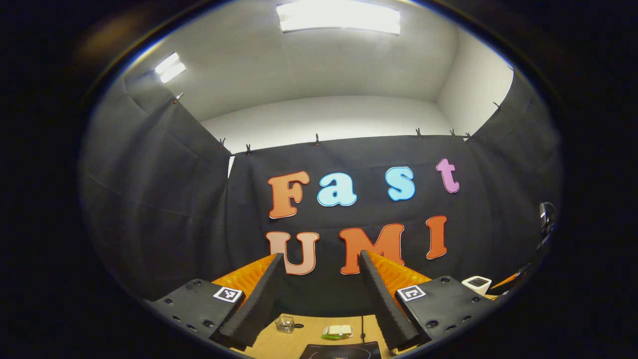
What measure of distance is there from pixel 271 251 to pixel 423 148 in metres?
1.19

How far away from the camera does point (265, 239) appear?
2.764ft

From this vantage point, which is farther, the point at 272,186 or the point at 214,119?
the point at 214,119

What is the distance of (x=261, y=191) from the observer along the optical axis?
3.107ft

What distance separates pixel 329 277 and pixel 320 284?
0.07 metres

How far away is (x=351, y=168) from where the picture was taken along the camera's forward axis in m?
0.92

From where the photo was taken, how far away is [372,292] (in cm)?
8.3

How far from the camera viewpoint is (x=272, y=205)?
900 mm

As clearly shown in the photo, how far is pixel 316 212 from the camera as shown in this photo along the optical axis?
0.84m

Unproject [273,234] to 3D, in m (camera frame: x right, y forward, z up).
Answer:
(-0.262, 0.827, -0.348)

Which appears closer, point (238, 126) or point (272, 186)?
point (272, 186)

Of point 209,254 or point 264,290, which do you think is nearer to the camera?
point 264,290

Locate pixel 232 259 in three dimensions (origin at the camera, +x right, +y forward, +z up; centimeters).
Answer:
(-52.7, 74.7, -54.3)

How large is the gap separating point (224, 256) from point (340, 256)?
2.167ft

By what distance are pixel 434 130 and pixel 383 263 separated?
2451mm

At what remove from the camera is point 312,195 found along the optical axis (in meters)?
0.89

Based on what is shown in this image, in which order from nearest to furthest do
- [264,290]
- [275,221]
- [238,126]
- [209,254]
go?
[264,290] → [209,254] → [275,221] → [238,126]

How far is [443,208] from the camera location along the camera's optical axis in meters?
0.69

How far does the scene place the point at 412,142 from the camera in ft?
3.02

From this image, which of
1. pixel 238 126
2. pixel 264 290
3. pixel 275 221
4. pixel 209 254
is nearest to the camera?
pixel 264 290

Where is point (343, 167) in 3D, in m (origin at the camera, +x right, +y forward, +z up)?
(0.142, 0.936, 0.085)

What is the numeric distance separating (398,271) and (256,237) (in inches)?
36.50

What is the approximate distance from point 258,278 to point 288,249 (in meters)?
0.78
